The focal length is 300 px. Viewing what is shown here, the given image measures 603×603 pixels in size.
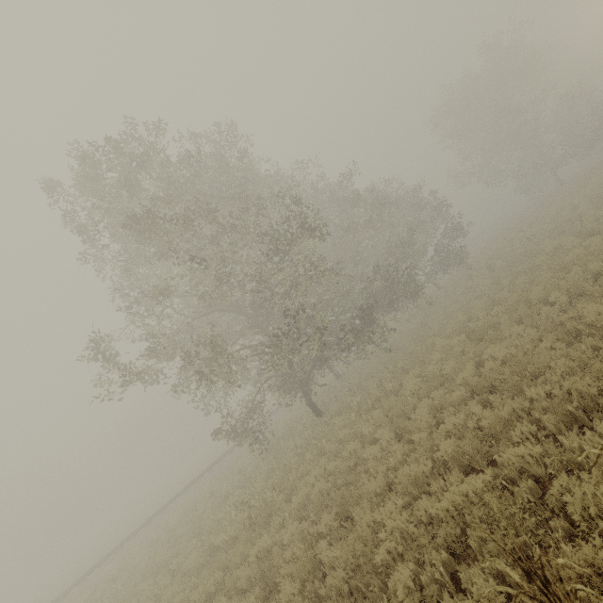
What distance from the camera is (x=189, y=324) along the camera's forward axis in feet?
53.7

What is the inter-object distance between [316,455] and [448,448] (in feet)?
22.0

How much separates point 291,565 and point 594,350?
26.4 feet

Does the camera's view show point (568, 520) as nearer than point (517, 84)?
Yes

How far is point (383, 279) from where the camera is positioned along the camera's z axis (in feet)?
65.5

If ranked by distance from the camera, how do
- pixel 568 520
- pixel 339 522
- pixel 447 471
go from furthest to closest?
pixel 339 522 → pixel 447 471 → pixel 568 520

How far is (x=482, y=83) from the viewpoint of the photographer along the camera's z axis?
31.5m

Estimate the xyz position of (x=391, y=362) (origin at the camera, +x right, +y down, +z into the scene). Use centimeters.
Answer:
(500, 338, 1677)

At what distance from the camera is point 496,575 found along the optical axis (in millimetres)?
3906

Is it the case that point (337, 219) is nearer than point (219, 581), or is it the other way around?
point (219, 581)

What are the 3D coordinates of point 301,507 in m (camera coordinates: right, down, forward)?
(0.01, 6.20, 9.09)

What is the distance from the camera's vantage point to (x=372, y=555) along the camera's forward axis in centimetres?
517

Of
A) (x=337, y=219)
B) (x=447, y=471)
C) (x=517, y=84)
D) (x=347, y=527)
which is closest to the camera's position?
(x=447, y=471)

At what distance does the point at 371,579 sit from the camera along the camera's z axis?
495 centimetres

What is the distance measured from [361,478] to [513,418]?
4.24 meters

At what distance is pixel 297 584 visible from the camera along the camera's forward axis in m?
5.84

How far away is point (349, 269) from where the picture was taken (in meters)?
23.5

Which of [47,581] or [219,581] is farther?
[47,581]

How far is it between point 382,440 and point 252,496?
6064 millimetres

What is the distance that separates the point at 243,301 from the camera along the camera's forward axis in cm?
1634

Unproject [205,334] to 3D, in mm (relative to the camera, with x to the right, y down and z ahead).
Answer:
(-4342, 1518, 13688)
